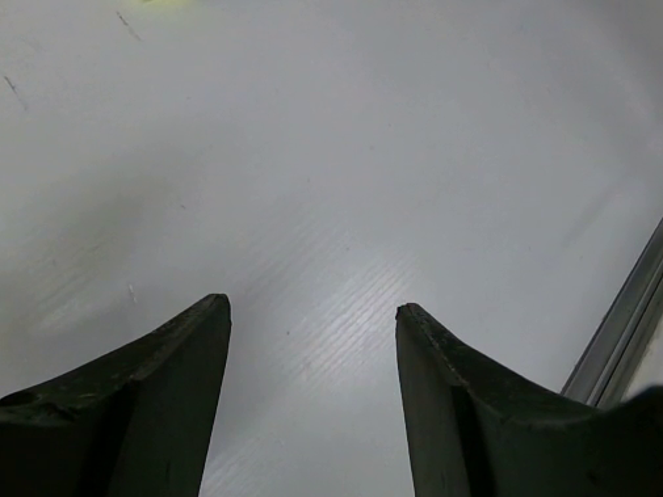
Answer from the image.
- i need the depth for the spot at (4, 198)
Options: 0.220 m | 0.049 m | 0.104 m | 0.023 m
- 0.220 m
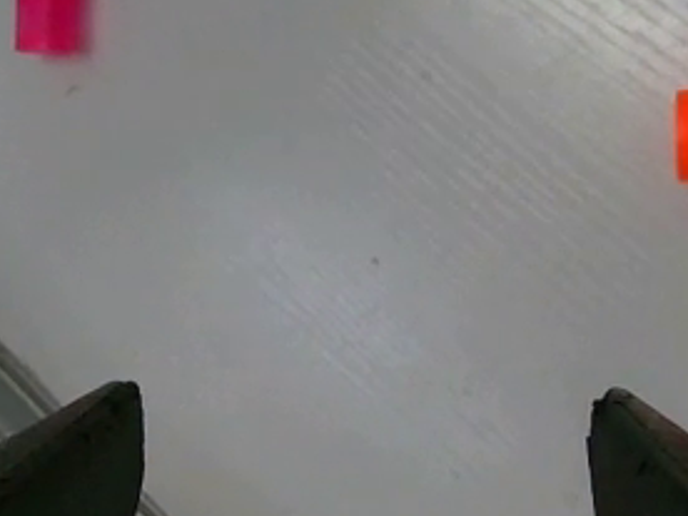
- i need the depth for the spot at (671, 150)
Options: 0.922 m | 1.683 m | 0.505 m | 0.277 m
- 0.277 m
